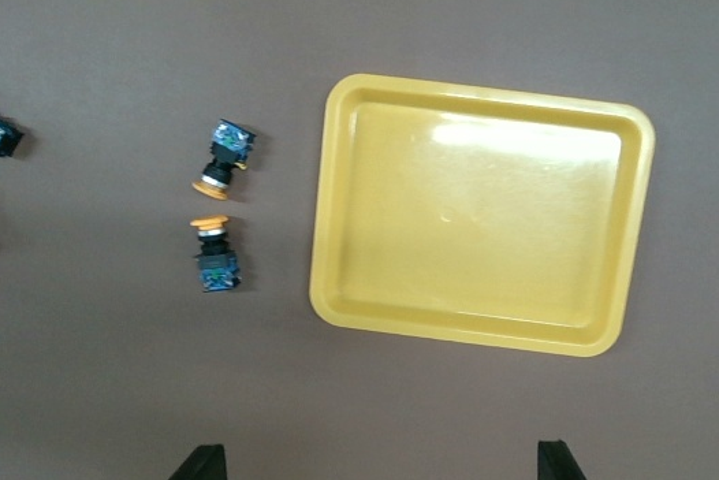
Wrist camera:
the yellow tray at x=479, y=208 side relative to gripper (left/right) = right
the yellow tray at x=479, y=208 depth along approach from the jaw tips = 41.7cm
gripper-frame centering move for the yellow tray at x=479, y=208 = 8.1cm to the right, 6.5cm up
